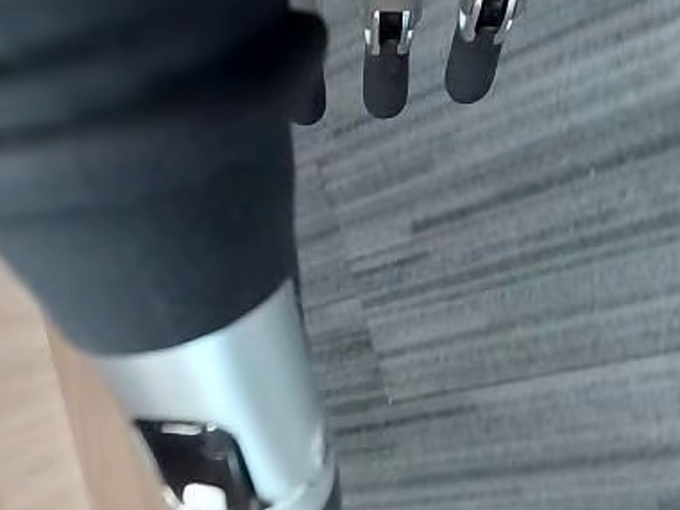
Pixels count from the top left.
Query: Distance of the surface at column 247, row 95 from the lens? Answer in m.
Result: 0.049
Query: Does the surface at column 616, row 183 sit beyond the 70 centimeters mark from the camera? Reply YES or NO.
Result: NO
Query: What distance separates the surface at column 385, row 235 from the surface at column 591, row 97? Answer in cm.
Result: 25.4
